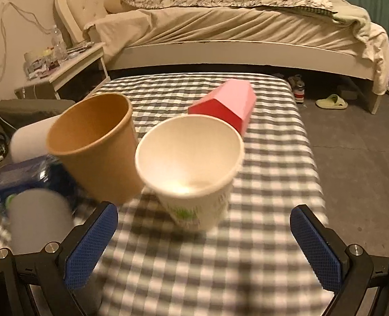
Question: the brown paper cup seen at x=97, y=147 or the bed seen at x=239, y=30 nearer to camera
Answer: The brown paper cup.

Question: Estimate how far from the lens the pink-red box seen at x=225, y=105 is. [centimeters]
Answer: 19.6 cm.

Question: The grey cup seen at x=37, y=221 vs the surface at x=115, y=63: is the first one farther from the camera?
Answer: No.

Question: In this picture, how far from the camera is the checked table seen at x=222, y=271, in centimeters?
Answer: 14.8 cm.

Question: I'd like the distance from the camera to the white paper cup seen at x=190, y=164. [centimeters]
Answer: 16.8 cm.

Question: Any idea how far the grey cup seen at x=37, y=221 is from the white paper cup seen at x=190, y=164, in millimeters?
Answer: 135 mm.

